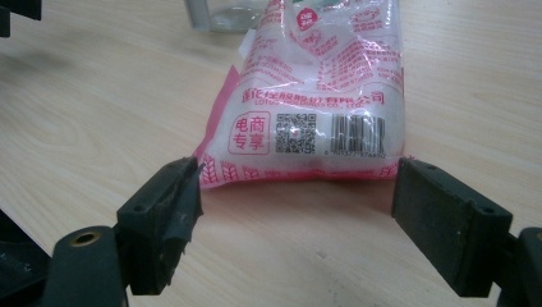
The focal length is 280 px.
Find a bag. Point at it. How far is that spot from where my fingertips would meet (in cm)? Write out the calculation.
Where the fingertips would meet: pixel (292, 169), depth ~ 11.2 cm
Bag: pixel (320, 82), depth ~ 17.5 cm
Ahead = object depth - fingertip depth = 17.5 - 11.2 = 6.3 cm
Right of the fingertips ~ 2.2 cm
Down from the fingertips ~ -5.1 cm
Distance = sqrt(ahead**2 + right**2 + down**2) = sqrt(6.3**2 + 2.2**2 + (-5.1)**2) = 8.4 cm
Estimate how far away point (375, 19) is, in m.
0.188
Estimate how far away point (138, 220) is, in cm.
6.3
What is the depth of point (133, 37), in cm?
33.2
